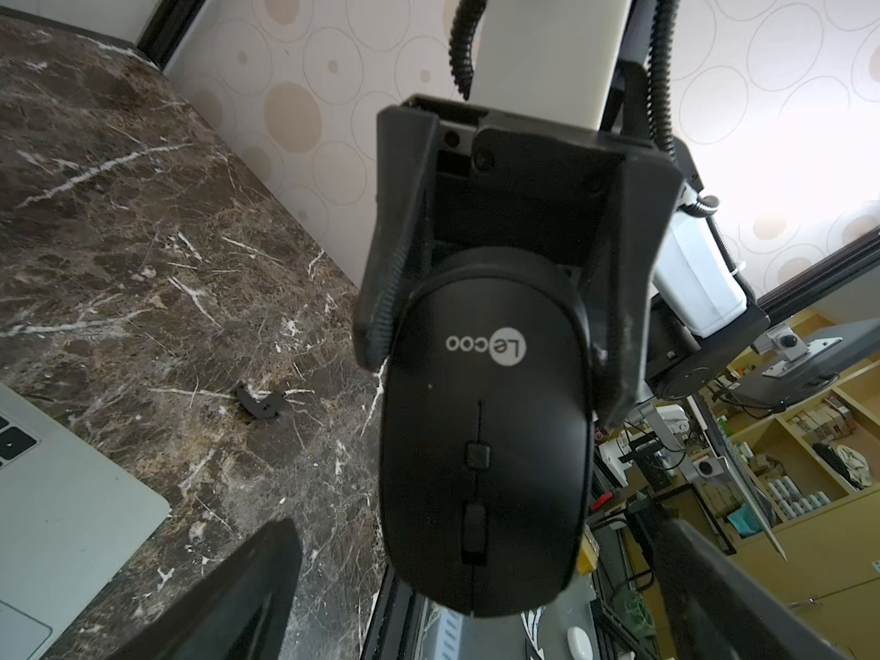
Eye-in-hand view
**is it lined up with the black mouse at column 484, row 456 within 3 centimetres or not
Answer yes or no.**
yes

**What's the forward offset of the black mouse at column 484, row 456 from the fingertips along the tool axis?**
~0.8 centimetres

